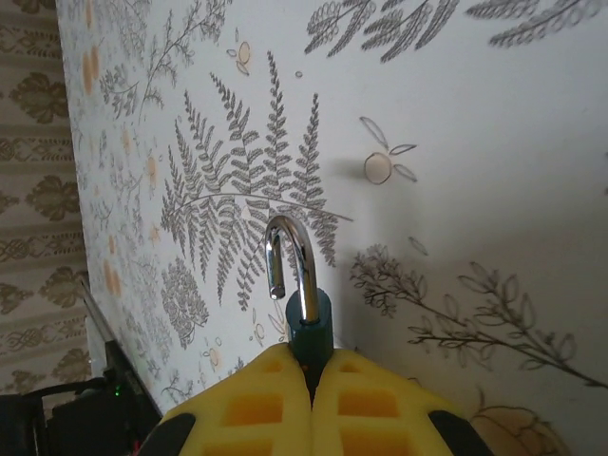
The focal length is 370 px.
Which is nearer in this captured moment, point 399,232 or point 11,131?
point 399,232

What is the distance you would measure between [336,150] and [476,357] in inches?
2.38

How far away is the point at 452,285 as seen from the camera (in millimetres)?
79

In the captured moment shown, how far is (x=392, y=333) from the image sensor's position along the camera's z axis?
9.4cm

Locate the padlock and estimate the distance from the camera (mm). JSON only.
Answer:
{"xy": [309, 322], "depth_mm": 84}

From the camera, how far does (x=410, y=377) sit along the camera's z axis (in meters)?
0.092

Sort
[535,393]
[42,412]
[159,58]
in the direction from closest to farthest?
[535,393] → [159,58] → [42,412]

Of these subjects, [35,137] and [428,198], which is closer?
[428,198]

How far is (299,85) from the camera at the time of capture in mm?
110

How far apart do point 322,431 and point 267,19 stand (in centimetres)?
11.6

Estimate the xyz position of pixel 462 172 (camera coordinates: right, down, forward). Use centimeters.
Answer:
(3.1, -1.1, 7.5)

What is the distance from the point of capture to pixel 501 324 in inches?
2.84

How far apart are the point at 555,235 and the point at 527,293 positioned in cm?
1.2

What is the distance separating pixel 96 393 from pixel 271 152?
32.1cm

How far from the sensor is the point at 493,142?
2.71 inches

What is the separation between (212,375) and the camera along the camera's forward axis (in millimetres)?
196

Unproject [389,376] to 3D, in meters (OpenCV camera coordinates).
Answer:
(0.017, 0.030, 0.075)

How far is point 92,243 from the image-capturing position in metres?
0.449
